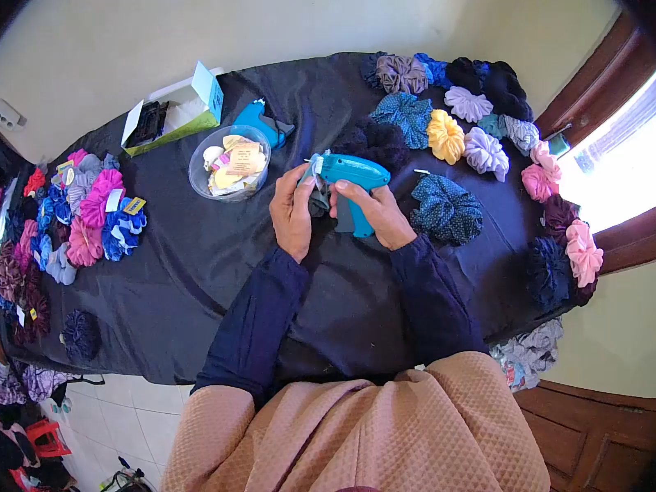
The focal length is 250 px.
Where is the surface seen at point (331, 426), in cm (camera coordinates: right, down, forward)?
(0.4, 18.0, 20.5)

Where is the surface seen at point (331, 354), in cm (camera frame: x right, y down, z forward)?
(0.6, 16.8, 36.9)

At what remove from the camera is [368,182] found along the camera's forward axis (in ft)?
1.102

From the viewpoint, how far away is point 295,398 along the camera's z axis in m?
0.276

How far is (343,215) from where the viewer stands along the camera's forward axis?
0.394m

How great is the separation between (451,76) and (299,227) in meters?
0.559

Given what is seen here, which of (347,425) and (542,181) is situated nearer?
(347,425)

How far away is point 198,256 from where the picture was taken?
397mm

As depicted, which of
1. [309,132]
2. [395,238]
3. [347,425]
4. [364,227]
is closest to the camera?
[347,425]

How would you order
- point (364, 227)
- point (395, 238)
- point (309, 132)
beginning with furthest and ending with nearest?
point (309, 132) → point (364, 227) → point (395, 238)

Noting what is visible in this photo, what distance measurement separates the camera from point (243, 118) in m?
0.444

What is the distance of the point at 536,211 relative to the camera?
0.442 metres

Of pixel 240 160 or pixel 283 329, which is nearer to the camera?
pixel 283 329

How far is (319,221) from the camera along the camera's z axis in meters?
0.406

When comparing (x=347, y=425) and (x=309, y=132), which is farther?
(x=309, y=132)

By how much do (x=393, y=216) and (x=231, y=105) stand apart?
0.440m

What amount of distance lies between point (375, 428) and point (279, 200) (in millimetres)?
302

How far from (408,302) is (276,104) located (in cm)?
46.6

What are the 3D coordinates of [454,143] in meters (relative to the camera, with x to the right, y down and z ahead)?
(0.249, -0.203, 0.421)

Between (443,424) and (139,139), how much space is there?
2.342 ft

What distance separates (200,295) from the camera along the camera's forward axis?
37.8 cm

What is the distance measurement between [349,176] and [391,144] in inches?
5.32

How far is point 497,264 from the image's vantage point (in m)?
0.401
